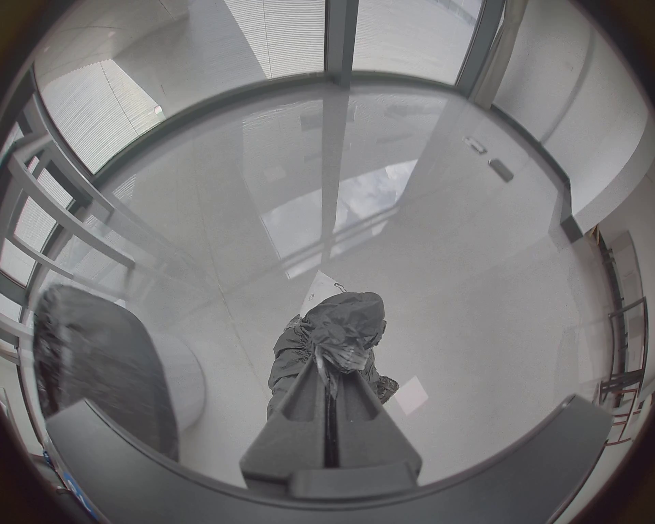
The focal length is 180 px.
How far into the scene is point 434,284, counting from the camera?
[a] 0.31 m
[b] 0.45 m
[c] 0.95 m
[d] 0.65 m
a
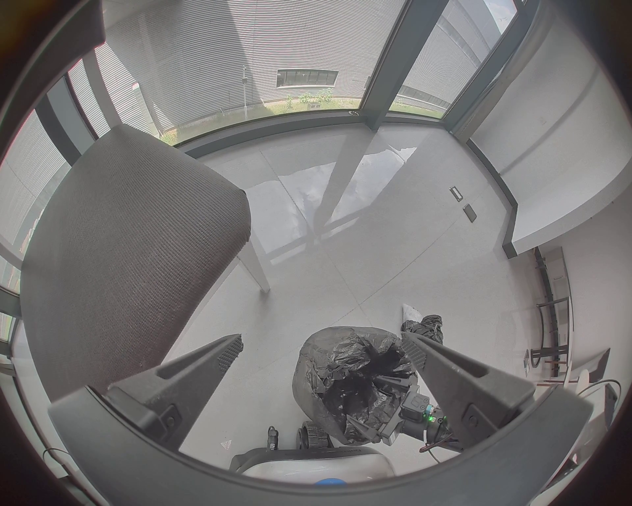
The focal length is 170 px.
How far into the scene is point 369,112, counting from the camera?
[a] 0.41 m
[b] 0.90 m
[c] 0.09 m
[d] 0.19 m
b
